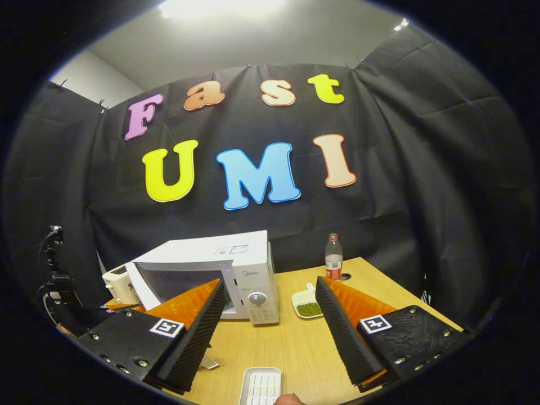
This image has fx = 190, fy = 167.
(1) Measure point (396, 203) to the food dish @ (307, 306), straight line. [meters]
Solution: 0.706 m
(2) How far is the microwave @ (243, 270) away from point (236, 127) in meters?
Solution: 0.751 m
(3) Let me know the depth of the microwave @ (243, 270). [meters]
Solution: 0.364 m
(4) Estimate the distance from the camera to the food dish @ (307, 306). [meters]
Solution: 0.443 m
(5) distance from camera to point (396, 203) in meters?
Solution: 0.758 m
(6) In this picture, how far from the camera is point (236, 127) in meters?
Solution: 0.817 m
(7) Work out which of point (324, 332) and point (279, 131) is closer to the camera.
Solution: point (324, 332)
